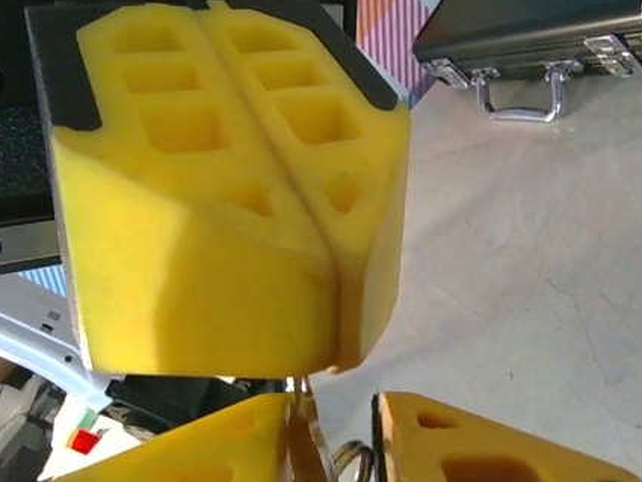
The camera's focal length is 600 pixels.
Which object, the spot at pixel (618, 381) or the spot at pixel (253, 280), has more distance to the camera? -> the spot at pixel (618, 381)
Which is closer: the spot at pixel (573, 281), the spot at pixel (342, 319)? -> the spot at pixel (342, 319)
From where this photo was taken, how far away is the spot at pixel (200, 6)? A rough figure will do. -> approx. 10 centimeters
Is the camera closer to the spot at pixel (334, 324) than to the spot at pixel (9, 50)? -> yes
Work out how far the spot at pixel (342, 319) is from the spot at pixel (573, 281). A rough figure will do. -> approx. 33 centimeters
